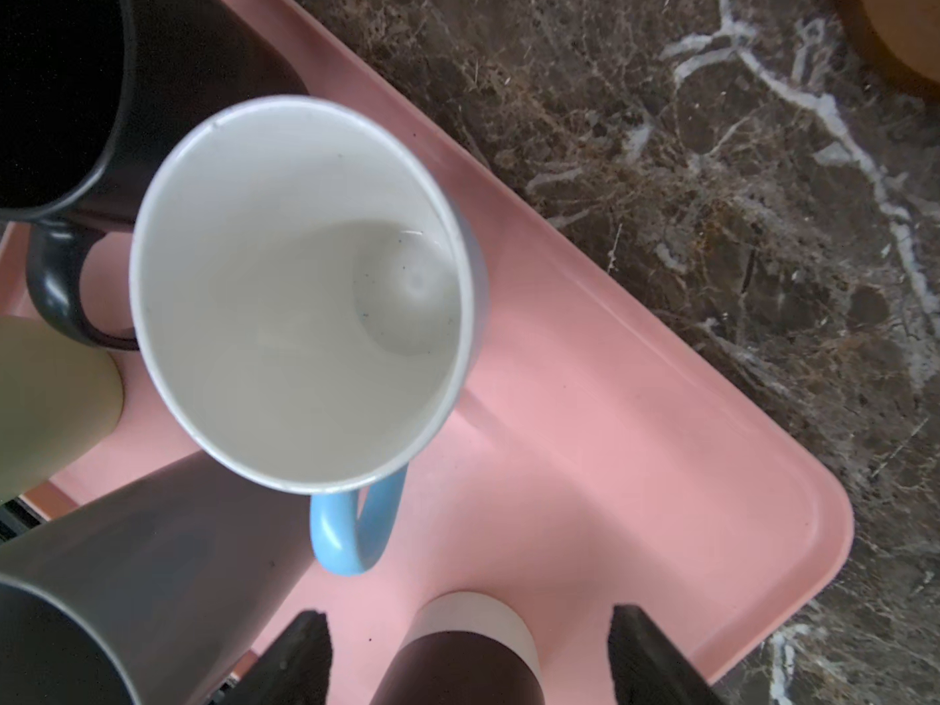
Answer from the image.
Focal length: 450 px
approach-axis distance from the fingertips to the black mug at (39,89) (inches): 5
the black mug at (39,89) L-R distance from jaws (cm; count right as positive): -14
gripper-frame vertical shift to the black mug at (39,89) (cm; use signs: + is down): -10
